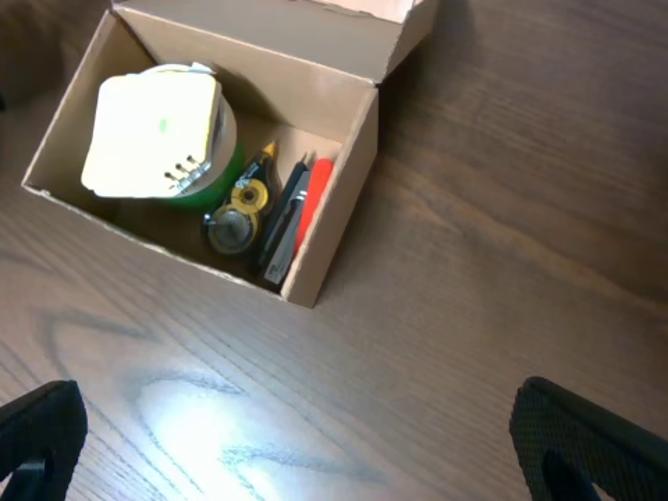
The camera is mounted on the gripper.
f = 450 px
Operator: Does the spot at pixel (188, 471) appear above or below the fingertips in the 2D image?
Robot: Below.
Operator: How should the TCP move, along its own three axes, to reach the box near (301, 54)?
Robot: Right: 2 mm; up: 65 mm; forward: 220 mm.
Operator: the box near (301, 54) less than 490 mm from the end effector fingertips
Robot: Yes.
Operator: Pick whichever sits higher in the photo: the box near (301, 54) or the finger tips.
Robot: The box near (301, 54).
